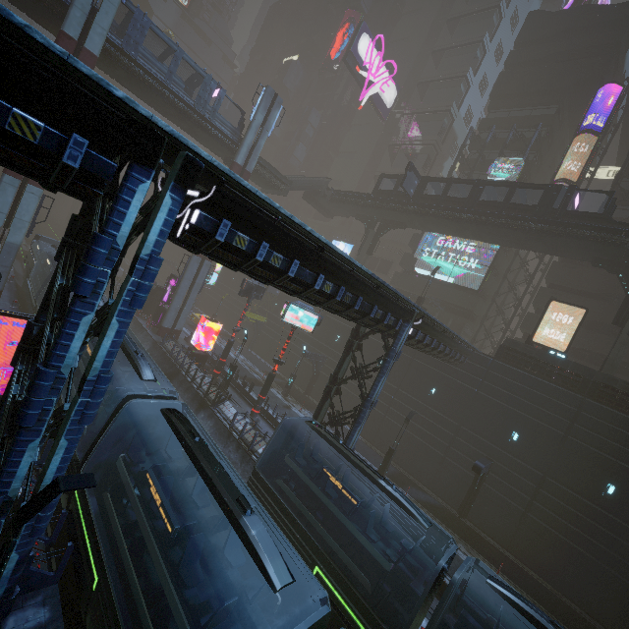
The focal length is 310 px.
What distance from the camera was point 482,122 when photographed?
43.5 metres

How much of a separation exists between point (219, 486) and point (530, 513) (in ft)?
79.5

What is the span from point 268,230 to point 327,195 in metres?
36.3

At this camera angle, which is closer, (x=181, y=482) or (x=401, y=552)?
(x=181, y=482)

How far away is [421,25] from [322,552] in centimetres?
8258

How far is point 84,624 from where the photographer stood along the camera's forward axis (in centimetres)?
898

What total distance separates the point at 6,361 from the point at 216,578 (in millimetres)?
17987

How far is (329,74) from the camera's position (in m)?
74.2

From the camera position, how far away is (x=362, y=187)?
59000mm

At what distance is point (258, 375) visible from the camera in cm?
3450

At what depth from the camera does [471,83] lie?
52.6 m

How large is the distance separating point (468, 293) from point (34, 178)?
4007 centimetres

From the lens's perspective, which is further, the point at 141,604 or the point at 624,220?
the point at 624,220

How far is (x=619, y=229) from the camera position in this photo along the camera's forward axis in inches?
889

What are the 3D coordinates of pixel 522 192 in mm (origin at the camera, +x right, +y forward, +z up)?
(19807, 29969, 11660)

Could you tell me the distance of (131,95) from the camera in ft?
249

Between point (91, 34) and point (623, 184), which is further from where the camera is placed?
point (623, 184)

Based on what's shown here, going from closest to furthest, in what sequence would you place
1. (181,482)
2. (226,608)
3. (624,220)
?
(226,608)
(181,482)
(624,220)

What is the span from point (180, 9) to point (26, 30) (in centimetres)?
10445

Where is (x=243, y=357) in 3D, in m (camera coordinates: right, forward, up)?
(-8.76, 38.66, -5.25)

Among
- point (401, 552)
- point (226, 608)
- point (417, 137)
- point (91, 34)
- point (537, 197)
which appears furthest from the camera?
point (417, 137)

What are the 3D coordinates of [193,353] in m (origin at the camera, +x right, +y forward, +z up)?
(-11.08, 28.72, -3.54)

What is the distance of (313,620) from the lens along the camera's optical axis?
5953mm
